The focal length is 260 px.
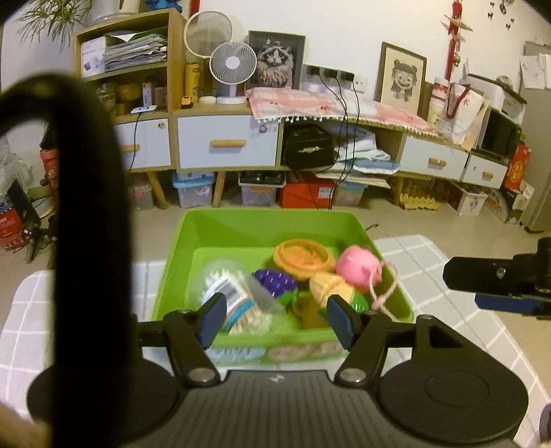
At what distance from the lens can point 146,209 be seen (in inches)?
39.10

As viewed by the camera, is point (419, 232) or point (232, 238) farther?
point (419, 232)

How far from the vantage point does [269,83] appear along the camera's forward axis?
0.98 m

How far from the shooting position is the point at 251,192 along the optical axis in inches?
41.17

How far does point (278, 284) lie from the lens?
0.28m

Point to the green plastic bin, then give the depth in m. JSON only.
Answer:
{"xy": [241, 224], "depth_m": 0.365}

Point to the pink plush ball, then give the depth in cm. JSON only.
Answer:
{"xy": [358, 267], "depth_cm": 25.0}

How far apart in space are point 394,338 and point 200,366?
7.1 cm

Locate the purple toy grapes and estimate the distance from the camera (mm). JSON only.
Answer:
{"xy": [276, 283], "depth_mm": 280}

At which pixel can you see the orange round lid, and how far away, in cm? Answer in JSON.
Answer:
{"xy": [303, 257], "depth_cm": 33.0}

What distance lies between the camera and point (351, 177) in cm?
100.2

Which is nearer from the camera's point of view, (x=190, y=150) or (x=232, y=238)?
(x=232, y=238)

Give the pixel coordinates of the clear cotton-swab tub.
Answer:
(238, 303)

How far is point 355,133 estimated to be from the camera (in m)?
1.05

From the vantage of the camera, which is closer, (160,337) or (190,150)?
(160,337)

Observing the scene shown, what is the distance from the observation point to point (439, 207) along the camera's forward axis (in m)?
1.27

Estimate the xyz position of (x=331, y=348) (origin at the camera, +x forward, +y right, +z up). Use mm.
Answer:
(233, 54, -107)

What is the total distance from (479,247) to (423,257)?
3.283 ft

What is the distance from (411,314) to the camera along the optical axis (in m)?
0.23

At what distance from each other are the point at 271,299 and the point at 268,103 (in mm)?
792

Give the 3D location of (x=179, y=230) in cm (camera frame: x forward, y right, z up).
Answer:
(30.0, -11.9, 1.1)

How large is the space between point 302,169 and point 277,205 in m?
0.22
